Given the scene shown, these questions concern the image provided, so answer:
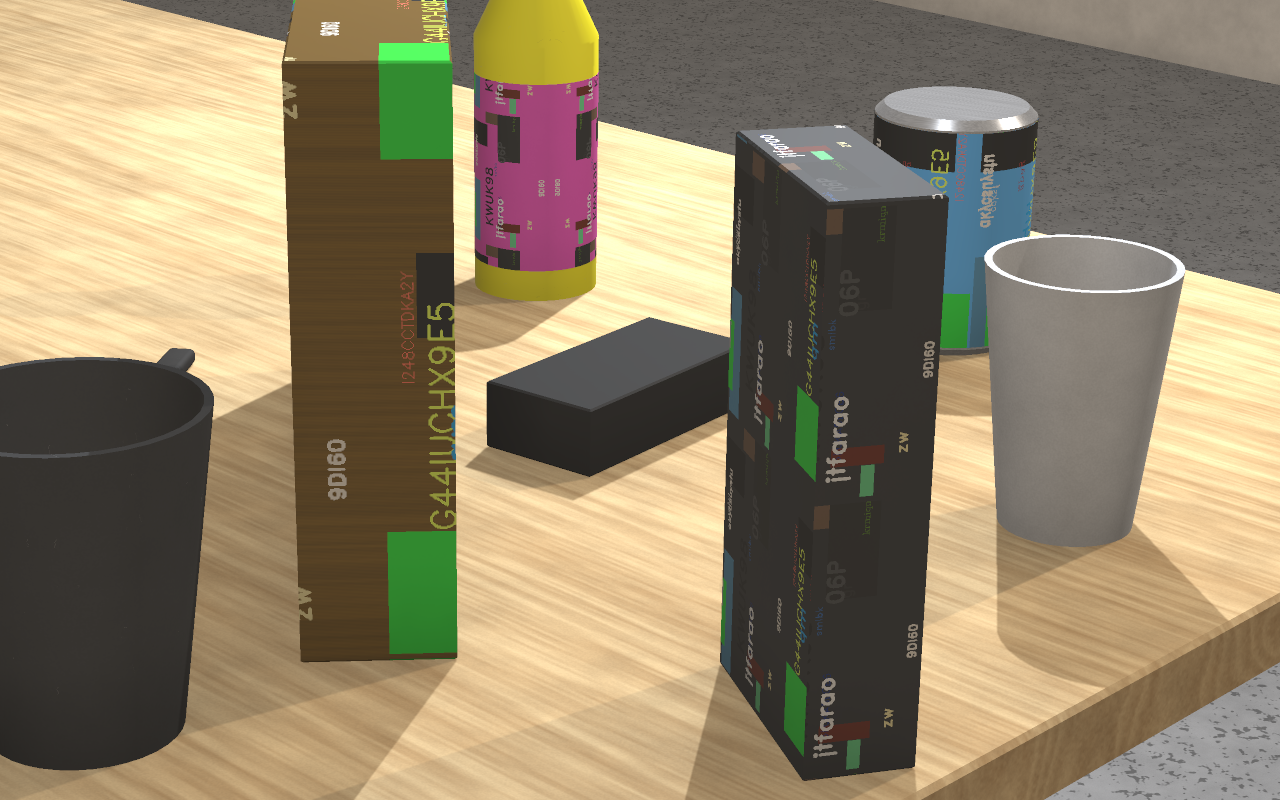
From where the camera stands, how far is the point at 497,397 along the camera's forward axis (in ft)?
3.445

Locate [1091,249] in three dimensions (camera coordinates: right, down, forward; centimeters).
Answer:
(17.4, -5.8, 99.4)

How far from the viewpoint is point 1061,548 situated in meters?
0.972

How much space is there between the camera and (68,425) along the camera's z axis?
0.831 m

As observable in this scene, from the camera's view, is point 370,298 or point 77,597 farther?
point 370,298

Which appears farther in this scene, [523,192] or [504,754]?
[523,192]

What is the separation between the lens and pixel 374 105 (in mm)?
805

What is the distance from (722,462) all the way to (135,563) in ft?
1.095

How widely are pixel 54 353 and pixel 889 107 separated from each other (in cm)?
39.2

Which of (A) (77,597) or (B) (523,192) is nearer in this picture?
(A) (77,597)

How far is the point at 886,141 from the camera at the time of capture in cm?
116.1

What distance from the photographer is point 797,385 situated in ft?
2.530

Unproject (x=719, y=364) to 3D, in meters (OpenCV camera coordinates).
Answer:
(0.034, -0.015, 1.088)

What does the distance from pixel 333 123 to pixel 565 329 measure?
1.336 feet

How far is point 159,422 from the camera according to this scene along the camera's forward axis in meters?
0.825

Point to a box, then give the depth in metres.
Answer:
[830, 444], 0.759 metres

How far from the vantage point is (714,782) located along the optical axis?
0.796 m

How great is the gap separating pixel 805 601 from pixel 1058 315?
0.206 m
